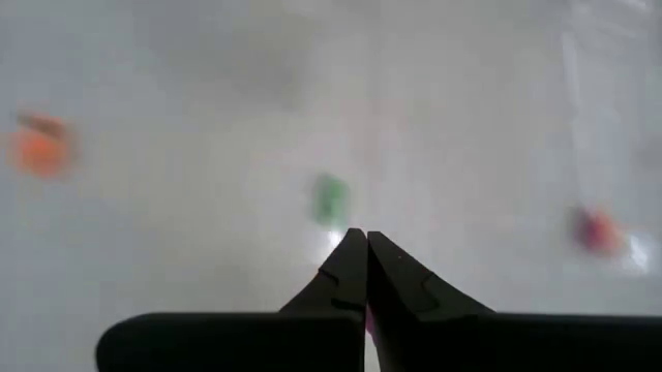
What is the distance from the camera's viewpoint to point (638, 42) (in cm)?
37.4

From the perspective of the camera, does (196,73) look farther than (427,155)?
No

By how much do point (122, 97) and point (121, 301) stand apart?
12.6 centimetres

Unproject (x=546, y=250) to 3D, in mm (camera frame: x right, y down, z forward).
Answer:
(175, 53, 277)

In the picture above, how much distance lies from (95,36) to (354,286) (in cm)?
25.4

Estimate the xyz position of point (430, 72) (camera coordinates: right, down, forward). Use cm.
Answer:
(8.2, -9.9, 29.0)

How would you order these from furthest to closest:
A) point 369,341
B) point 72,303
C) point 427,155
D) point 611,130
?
point 611,130
point 427,155
point 369,341
point 72,303

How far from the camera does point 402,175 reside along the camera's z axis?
0.845 feet

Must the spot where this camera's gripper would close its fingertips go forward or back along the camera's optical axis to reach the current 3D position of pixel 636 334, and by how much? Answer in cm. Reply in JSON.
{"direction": "back", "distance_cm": 7.4}

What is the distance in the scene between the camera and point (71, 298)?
176 mm

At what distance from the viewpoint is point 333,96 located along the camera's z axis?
10.20 inches

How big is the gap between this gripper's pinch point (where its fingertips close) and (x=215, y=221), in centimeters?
13.1

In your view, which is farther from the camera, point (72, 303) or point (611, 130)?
point (611, 130)

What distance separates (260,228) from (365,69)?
0.503 feet

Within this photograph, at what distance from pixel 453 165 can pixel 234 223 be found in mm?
176

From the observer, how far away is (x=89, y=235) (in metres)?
0.19

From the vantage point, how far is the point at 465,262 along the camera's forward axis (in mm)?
252

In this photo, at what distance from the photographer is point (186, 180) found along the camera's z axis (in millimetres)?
211

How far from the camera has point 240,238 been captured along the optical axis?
21.0cm

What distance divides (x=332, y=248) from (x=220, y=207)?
77 millimetres

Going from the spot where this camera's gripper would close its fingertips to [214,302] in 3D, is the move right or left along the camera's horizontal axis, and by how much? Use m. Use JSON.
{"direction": "left", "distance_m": 0.082}

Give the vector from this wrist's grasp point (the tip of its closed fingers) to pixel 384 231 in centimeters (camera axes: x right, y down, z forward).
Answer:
(2.4, 1.4, 13.1)

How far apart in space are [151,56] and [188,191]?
0.10 m

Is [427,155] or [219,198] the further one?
[427,155]

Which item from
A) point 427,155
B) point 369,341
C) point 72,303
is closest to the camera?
point 72,303

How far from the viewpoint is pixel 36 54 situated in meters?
0.21

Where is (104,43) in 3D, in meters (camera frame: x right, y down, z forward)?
(-0.154, -0.095, 0.221)
